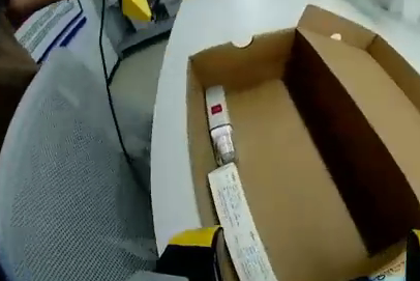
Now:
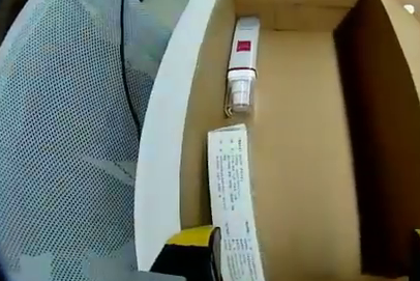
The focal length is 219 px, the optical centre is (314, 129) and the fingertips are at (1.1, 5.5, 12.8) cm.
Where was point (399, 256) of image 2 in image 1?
[393, 228]
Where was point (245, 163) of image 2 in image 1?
[240, 189]
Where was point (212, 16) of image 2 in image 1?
[187, 93]
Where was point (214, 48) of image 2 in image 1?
[196, 117]
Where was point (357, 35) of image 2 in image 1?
[300, 74]
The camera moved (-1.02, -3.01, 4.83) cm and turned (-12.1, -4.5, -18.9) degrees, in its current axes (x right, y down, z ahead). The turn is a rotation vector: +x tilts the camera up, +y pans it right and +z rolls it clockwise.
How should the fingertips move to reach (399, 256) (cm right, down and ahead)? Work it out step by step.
Same point in image 1: (393, 228)
Lens distortion: too large to triangulate
Estimated depth ~ 14.9 cm
Right of the camera ~ 7.0 cm
Down from the camera ~ 10.5 cm
Offset = (right, down, depth) - fingertips = (7.0, 10.5, 14.9) - (1.1, 5.5, 12.8) = (5.9, 5.0, 2.1) cm
Would the fingertips close on that exact spot? no
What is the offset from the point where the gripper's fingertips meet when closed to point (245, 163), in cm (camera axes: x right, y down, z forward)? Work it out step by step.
Same point in image 1: (240, 189)
Lens distortion: small
Corrected for the turn = (240, 189) rotated by (12.1, 4.5, 18.9) degrees = (253, 118)
Disparity in y = 118 - 163 = -45 px
Pixels from centre = 118 - 129 = -11 px
Depth = (focal length * move down - pixels from centre * move ahead) / disparity = (219 * (-3.01) - (-11) * 4.83) / (-45) = (-659.19 - (-53.13)) / (-45) = -606.06 / (-45) = 13.5 cm
Right of the camera ~ -4.5 cm
Down from the camera ~ 2.2 cm
Offset = (right, down, depth) - fingertips = (-4.5, 2.2, 13.5) - (1.1, 5.5, 12.8) = (-5.6, -3.3, 0.7) cm
Would the fingertips close on that exact spot? no
